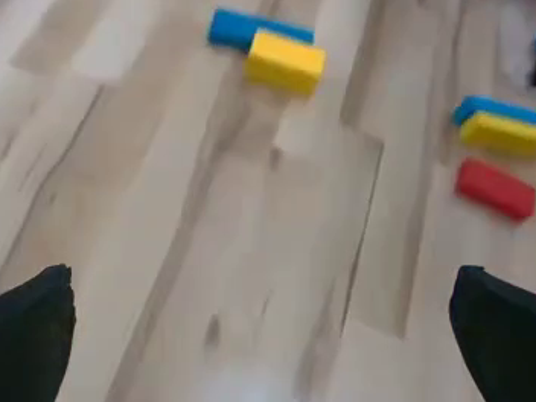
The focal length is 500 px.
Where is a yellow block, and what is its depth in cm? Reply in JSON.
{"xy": [283, 63], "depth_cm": 39.5}
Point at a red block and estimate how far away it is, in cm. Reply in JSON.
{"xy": [486, 185], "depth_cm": 39.5}
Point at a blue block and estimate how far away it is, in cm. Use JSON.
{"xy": [236, 25], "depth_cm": 42.4}
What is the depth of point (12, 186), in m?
0.344
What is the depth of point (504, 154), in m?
0.429
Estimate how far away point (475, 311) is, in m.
0.096
